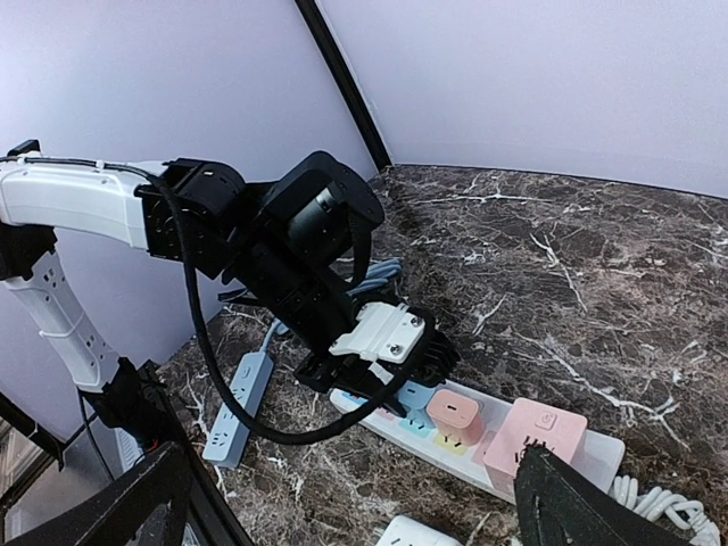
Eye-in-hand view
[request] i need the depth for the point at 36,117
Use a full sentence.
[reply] The depth of the point at 36,117 is 19.0 inches.
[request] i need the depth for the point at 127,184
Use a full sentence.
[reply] The depth of the point at 127,184 is 9.8 inches.
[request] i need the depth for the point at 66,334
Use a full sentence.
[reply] The depth of the point at 66,334 is 14.6 inches.
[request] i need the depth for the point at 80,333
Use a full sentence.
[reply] The depth of the point at 80,333 is 15.3 inches.
